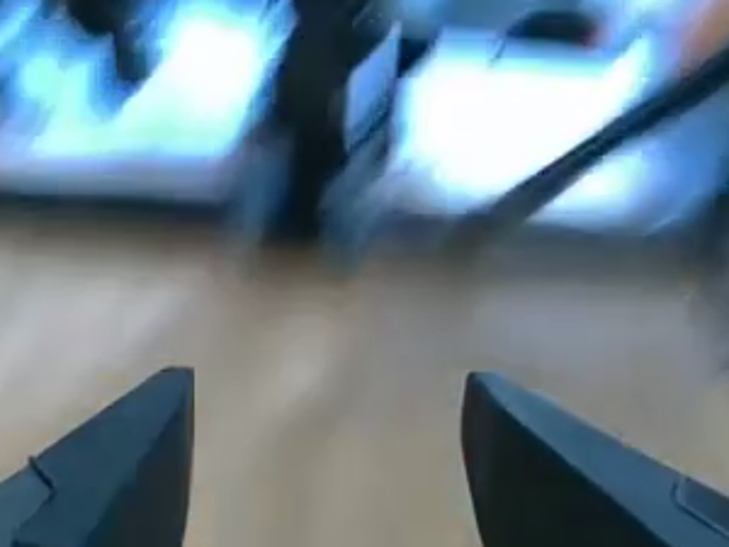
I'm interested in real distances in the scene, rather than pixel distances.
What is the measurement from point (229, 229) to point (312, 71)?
0.175 m

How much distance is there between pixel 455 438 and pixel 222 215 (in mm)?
298

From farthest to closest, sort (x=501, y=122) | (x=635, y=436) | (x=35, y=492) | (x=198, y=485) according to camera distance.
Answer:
(x=501, y=122)
(x=635, y=436)
(x=198, y=485)
(x=35, y=492)

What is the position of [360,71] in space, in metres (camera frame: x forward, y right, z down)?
(0.623, -0.005, -0.159)

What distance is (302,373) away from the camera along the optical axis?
0.588 meters

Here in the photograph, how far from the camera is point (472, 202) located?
0.714 m

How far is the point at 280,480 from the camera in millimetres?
513

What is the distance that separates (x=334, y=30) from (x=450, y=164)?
9.40 inches

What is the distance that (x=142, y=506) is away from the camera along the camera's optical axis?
2.91 inches

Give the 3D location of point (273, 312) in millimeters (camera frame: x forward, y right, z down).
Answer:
(634, -75, 31)

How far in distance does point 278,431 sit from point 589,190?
15.55 inches

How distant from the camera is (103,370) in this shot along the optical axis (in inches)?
22.40

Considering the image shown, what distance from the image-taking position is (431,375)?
0.600 metres

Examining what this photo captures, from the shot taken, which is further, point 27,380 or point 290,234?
point 290,234

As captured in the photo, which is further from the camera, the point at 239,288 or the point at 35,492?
the point at 239,288

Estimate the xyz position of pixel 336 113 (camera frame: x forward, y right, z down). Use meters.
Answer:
(0.633, -0.024, -0.128)

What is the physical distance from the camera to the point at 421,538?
492 millimetres

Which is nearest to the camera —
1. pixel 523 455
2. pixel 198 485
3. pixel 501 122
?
pixel 523 455

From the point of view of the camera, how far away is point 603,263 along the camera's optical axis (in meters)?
0.726

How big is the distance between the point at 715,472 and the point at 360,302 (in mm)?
278

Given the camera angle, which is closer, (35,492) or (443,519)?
(35,492)

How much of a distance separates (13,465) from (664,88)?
547mm

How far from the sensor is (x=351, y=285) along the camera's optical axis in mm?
669
